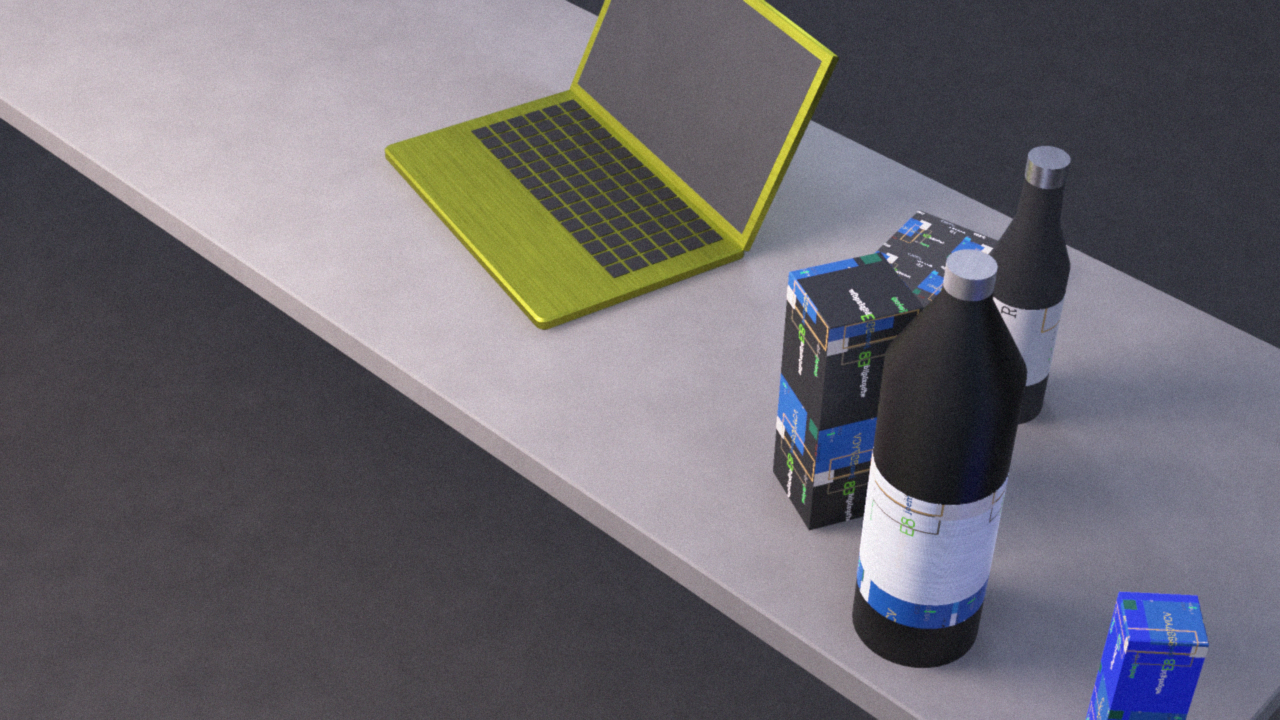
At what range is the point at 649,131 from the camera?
171.5 centimetres

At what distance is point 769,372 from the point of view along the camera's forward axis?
4.939ft

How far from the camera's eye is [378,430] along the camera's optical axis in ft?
7.958

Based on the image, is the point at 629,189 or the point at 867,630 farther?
the point at 629,189

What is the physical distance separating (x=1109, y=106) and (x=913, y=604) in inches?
78.95

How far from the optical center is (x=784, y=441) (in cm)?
137.6

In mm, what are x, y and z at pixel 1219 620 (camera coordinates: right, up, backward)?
(407, -183, -1305)

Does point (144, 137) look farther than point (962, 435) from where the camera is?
Yes

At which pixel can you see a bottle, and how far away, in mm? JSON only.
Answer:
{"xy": [1035, 271], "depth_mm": 1368}

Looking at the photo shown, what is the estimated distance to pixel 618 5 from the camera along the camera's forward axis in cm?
175.6

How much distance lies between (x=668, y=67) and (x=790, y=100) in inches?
6.56

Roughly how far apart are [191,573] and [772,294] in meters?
0.965

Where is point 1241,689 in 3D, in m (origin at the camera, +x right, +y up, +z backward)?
(0.407, -0.223, -1.258)

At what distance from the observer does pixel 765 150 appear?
159.5cm

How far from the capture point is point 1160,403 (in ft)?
4.864

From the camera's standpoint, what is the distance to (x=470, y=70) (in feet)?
6.092

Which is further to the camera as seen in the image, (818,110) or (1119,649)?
(818,110)

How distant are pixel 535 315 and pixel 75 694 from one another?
872mm
